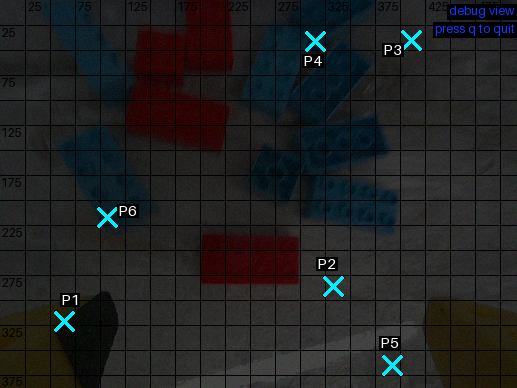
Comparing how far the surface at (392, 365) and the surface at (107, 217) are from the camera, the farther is the surface at (392, 365).
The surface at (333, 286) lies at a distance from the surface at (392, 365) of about 73 mm.
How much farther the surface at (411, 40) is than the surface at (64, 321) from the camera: 200 mm.
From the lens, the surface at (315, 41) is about 234 mm away.
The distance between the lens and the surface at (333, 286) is 229 mm.
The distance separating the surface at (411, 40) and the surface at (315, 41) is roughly 100 mm.
